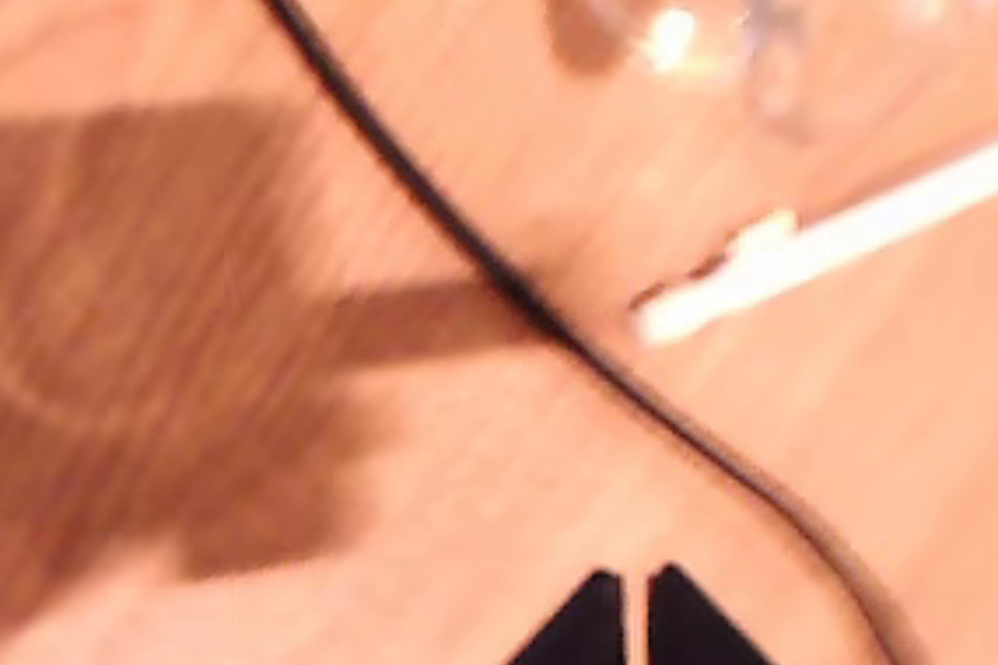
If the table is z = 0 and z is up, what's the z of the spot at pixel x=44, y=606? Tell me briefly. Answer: It's 0.0 cm up.
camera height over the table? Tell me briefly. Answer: The camera is at 24.5 cm.
